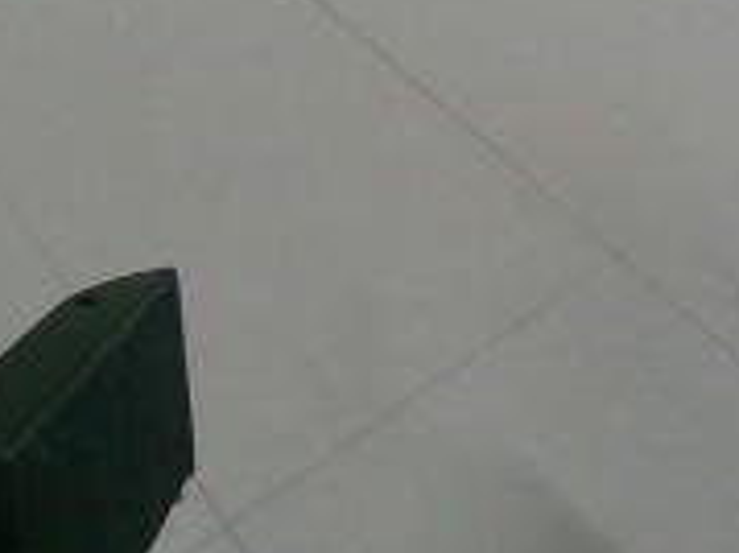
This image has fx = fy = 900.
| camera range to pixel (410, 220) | 0.19 m |
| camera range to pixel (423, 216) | 0.19 m |
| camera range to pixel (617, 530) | 0.15 m |
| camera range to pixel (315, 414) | 0.17 m |
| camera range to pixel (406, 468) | 0.16 m |
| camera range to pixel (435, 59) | 0.22 m |
